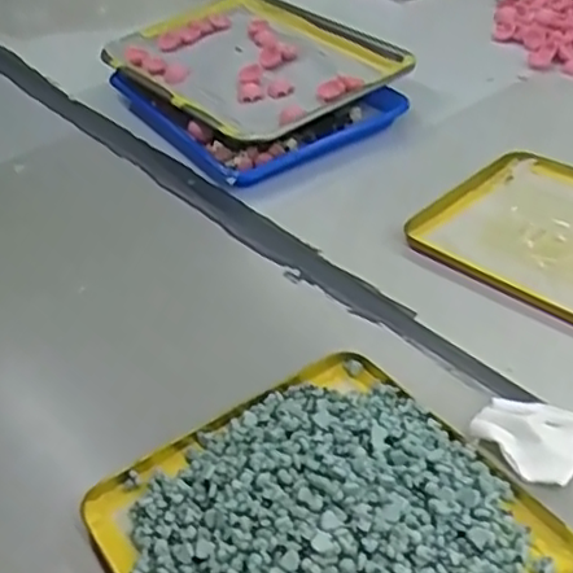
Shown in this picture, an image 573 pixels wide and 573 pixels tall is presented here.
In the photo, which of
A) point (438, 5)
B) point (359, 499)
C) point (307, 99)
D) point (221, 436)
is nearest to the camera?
point (359, 499)

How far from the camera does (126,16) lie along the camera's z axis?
4.050 ft

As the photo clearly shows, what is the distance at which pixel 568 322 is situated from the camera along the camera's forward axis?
653mm

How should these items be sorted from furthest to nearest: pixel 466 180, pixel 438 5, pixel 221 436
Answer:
1. pixel 438 5
2. pixel 466 180
3. pixel 221 436

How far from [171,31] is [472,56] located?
40.9 centimetres

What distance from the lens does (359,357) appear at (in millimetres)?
624

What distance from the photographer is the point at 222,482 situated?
0.515 meters

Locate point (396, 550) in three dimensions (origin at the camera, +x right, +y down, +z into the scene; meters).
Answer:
(0.065, 0.156, 0.464)

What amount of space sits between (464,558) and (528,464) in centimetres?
9.5

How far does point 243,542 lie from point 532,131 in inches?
24.40

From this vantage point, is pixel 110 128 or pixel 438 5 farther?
pixel 438 5

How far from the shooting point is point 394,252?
0.742 meters

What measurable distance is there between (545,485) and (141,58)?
2.532 ft

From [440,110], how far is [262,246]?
33.0 cm

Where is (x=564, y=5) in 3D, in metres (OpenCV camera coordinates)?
(0.401, -0.405, 1.159)

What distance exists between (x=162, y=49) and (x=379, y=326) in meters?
0.592

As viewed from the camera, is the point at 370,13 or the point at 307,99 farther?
the point at 370,13

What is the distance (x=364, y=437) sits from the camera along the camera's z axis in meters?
0.543

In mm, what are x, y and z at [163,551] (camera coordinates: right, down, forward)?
(-77, 167, 494)

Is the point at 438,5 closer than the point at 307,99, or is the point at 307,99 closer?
the point at 307,99

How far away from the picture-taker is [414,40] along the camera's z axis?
115.1cm

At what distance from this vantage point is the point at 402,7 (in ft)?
4.141

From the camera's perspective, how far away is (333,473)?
1.652ft
